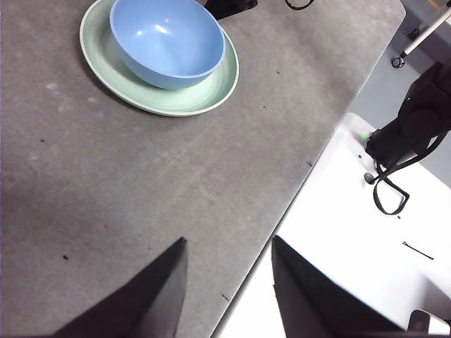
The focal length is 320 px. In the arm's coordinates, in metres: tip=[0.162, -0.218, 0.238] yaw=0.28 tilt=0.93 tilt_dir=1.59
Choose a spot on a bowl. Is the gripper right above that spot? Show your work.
Bowl: pixel (168, 41)
Where the gripper would land: (157, 312)
Gap right in the image ≈ -0.026 m (as if seen from straight overhead; perspective puts the point's pixel right of the landing spot)
Gap up in the image ≈ 0.335 m
Image right, in the arm's axes = (cos(yaw), sin(yaw)) = (cos(0.28), sin(0.28)) = (0.961, 0.276)
Image up, in the arm's axes = (-sin(yaw), cos(yaw)) = (-0.276, 0.961)
Move = gap right × image right + gap up × image up = -0.026 × (0.961, 0.276) + 0.335 × (-0.276, 0.961) = (-0.117, 0.315) m
Goal = tip + move = (0.162, -0.218) + (-0.117, 0.315) = (0.045, 0.097) m
Length of the move = √((-0.117)² + 0.315²) = 0.336 m
Lined up (within 0.02 m)? 0.336 ≥ 0.02, so no
